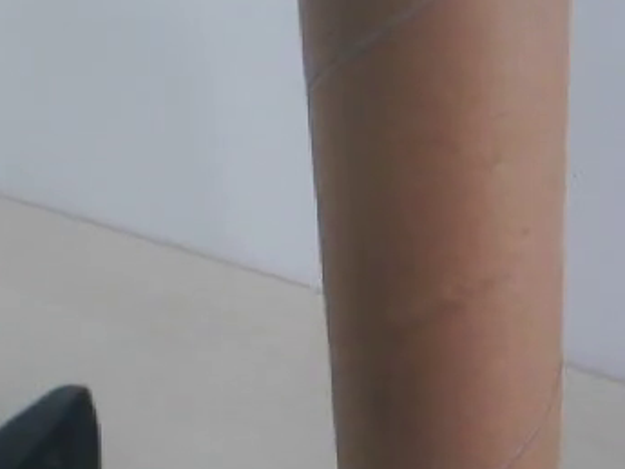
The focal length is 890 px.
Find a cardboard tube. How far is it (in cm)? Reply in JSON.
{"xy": [435, 28], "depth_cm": 14.5}
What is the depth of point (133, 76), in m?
0.640
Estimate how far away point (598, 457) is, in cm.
43.6
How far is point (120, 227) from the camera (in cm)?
72.3
